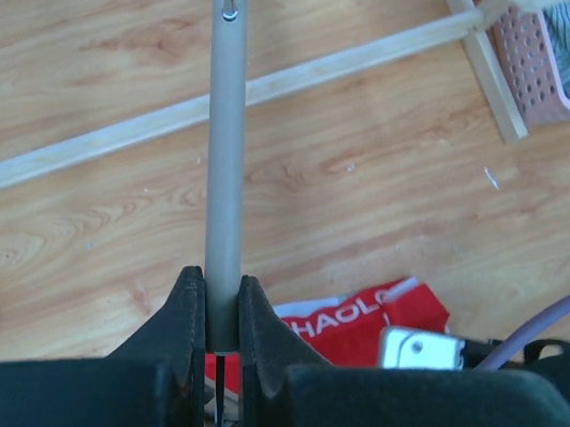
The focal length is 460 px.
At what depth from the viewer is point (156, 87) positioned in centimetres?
50.1

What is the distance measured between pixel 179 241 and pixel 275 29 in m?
0.263

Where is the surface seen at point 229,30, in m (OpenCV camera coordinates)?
(-0.016, -0.051, 0.128)

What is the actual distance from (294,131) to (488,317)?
0.935 feet

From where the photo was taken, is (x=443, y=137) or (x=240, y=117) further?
(x=443, y=137)

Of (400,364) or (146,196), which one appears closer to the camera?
(400,364)

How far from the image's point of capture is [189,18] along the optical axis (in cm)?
51.9

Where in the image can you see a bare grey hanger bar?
[228, 156]

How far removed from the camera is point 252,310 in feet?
0.352

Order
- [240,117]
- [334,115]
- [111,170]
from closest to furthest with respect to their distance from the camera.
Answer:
[240,117] → [111,170] → [334,115]

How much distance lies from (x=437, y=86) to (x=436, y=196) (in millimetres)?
127

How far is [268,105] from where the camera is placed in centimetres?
51.5

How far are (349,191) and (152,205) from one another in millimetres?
211

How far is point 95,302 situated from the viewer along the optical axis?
17.96 inches

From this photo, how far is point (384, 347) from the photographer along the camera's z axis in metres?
0.318

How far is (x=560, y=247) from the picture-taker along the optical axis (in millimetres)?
535

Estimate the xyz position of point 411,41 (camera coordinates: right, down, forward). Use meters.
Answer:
(0.130, -0.180, 0.506)

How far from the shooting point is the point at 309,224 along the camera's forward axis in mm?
500
